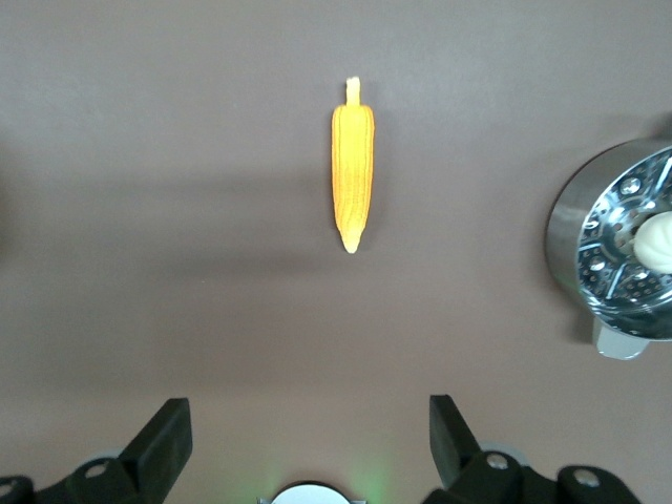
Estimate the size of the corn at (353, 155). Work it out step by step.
Real size: about 20.6 cm
Edge pixels: (353, 78), (353, 252)
Size in the image = 252 - 78 = 174 px
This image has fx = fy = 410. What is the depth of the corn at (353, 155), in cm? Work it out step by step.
Depth = focal length * real size / size in the image = 410 * 20.6 / 174 = 48.5 cm
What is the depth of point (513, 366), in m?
0.59
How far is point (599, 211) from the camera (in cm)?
51.9
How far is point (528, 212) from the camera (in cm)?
51.8
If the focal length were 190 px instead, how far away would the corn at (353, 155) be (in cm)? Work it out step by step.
Depth = focal length * real size / size in the image = 190 * 20.6 / 174 = 22.5 cm
